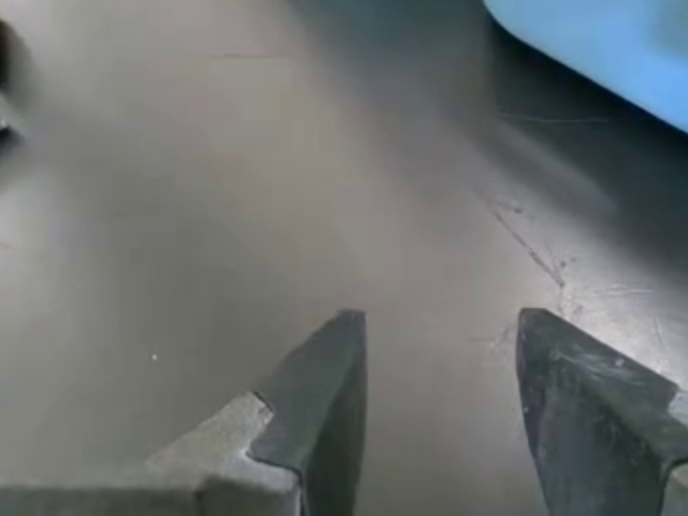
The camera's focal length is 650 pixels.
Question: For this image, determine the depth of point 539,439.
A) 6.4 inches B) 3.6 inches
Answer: B

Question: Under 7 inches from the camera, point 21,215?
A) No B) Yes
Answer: A

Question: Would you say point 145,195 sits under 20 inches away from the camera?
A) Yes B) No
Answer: A

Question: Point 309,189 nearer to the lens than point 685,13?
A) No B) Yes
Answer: A

